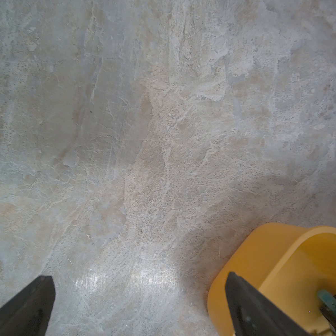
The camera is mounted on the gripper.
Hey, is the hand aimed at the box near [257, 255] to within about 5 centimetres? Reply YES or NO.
NO
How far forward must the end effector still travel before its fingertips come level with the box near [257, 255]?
Roughly 7.0 centimetres ahead of the tips.
